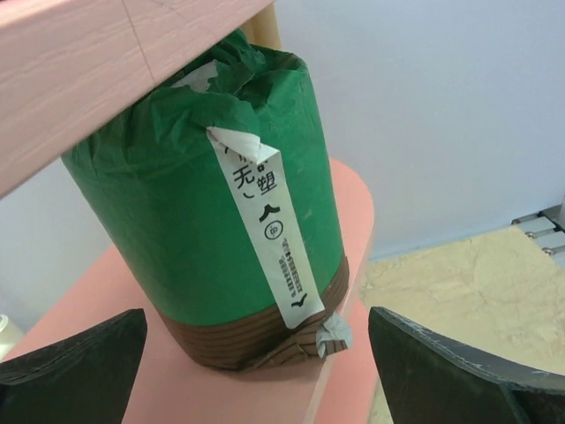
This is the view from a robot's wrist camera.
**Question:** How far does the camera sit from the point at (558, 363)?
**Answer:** 35.0cm

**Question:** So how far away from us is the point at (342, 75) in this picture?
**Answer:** 34.8cm

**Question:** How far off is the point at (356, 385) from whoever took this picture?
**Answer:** 33.8cm

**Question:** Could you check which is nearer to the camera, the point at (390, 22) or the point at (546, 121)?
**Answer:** The point at (390, 22)

